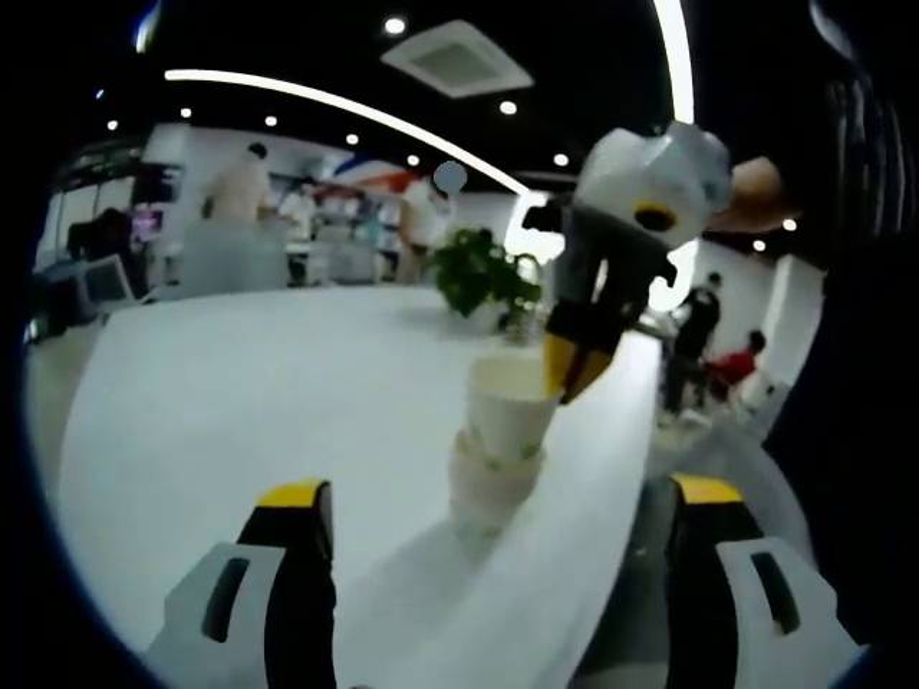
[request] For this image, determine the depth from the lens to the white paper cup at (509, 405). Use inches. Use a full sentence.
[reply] In camera coordinates, the white paper cup at (509, 405) has a depth of 7.0 inches.
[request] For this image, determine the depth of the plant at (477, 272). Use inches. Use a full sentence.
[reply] In camera coordinates, the plant at (477, 272) has a depth of 31.1 inches.
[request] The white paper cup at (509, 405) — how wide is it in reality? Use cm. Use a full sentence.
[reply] The width across the white paper cup at (509, 405) works out to 5.6 centimetres.
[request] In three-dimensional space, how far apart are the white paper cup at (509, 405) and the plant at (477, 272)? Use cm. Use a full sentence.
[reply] A straight line from the white paper cup at (509, 405) to the plant at (477, 272) would be 66.3 centimetres long.
